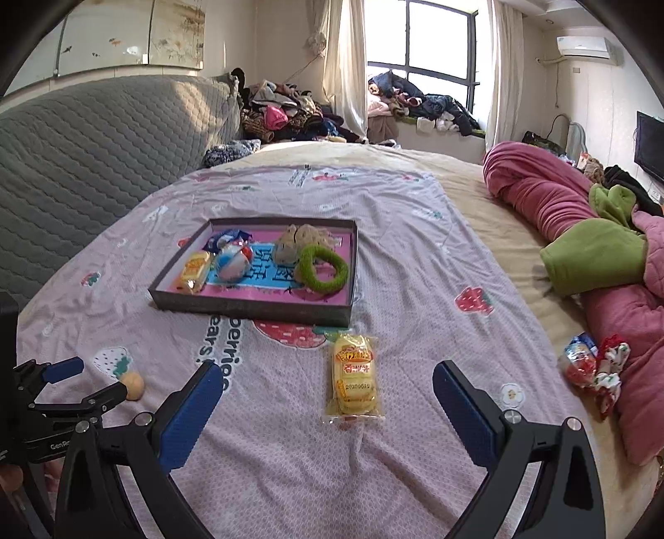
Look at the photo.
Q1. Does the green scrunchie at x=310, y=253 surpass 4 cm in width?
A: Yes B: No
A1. A

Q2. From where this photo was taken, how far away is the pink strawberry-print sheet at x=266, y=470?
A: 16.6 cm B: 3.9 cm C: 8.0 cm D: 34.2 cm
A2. A

